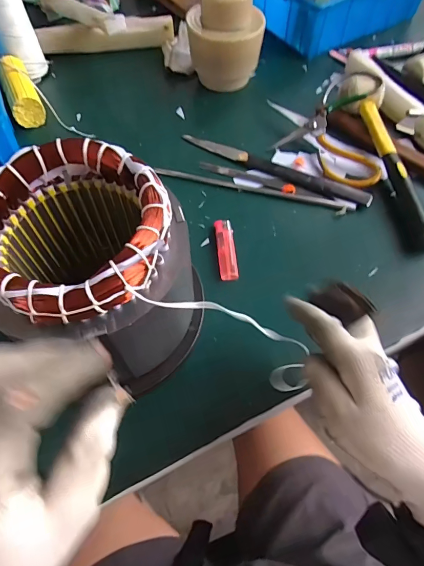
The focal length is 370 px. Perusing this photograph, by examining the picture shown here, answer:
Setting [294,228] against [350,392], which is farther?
[294,228]

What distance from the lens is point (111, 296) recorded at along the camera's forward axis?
0.22 metres

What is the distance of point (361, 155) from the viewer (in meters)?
0.50

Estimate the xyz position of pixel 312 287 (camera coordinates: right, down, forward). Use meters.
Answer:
(0.089, 0.004, 0.330)

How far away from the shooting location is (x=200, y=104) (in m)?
0.58

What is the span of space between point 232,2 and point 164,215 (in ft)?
1.38

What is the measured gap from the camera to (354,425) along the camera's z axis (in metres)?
0.24

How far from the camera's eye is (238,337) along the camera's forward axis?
386 millimetres

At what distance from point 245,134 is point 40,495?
1.662 ft

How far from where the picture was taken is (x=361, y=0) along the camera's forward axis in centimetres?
61.0

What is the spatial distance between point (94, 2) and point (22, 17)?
0.21 m

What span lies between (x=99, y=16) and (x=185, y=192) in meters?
0.34

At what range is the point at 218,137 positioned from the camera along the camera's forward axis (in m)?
0.54

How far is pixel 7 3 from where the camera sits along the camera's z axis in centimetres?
54.0

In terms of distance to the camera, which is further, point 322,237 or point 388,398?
point 322,237

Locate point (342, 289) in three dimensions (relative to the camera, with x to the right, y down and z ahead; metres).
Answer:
(0.109, 0.006, 0.312)

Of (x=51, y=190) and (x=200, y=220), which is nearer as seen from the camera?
(x=51, y=190)

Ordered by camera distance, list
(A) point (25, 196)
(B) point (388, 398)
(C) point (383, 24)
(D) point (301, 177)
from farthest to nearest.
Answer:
1. (C) point (383, 24)
2. (D) point (301, 177)
3. (A) point (25, 196)
4. (B) point (388, 398)

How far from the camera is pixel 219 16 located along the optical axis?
513mm

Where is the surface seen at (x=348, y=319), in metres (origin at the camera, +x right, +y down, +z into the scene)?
(0.110, 0.029, 0.298)

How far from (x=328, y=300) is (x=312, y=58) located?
1.733 ft

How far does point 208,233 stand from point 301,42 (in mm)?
428

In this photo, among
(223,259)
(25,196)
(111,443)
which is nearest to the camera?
(111,443)
